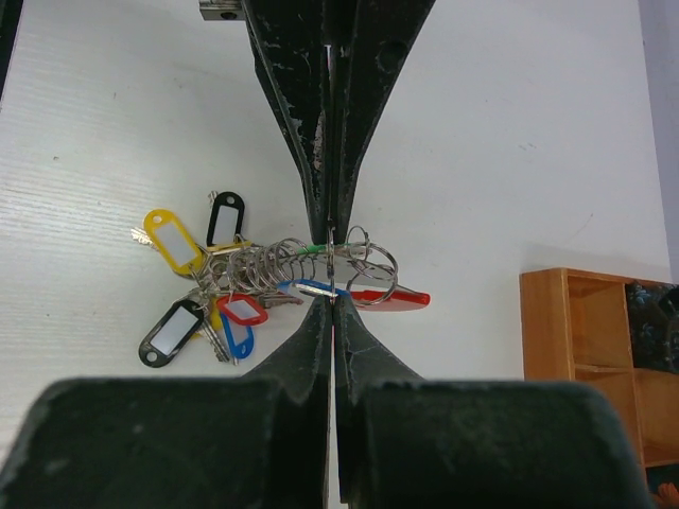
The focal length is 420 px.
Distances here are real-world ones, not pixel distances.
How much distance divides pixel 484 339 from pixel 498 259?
0.08 m

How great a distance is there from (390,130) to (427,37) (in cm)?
12.0

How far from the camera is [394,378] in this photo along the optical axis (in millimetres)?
76

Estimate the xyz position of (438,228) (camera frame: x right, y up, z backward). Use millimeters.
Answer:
(90, 25, -375)

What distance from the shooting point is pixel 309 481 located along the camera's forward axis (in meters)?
0.06

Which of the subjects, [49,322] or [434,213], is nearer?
[49,322]

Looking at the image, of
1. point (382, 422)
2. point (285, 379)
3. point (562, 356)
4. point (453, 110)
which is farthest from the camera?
point (453, 110)

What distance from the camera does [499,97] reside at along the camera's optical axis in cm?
44.0

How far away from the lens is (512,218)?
1.368 ft

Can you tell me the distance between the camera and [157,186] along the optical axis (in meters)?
0.28

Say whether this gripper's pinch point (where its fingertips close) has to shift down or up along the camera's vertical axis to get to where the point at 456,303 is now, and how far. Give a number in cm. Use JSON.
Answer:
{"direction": "down", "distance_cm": 2.6}

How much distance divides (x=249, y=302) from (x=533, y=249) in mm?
302

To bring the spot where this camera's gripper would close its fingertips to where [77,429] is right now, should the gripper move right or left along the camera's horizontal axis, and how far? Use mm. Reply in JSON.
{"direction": "left", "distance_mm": 18}

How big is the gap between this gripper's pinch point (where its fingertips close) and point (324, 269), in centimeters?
2.3

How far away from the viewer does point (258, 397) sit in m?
0.03

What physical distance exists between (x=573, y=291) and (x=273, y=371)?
0.43 m

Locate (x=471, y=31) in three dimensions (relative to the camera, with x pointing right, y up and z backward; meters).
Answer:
(0.141, 0.240, -0.439)

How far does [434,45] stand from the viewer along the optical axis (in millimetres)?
412

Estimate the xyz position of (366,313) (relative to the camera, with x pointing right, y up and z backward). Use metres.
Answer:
(0.022, -0.046, -0.330)

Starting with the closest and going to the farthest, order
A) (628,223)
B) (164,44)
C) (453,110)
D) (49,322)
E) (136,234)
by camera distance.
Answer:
(49,322) → (136,234) → (164,44) → (453,110) → (628,223)

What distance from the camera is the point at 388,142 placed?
1.206 feet

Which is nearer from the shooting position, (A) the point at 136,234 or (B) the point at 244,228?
(A) the point at 136,234

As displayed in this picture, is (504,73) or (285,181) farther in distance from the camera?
(504,73)

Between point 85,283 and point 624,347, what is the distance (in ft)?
1.48

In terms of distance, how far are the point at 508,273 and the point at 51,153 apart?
1.256 ft

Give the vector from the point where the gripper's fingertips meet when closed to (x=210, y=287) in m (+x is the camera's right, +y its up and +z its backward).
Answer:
(-0.081, -0.004, -0.118)

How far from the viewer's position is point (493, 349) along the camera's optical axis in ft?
1.24
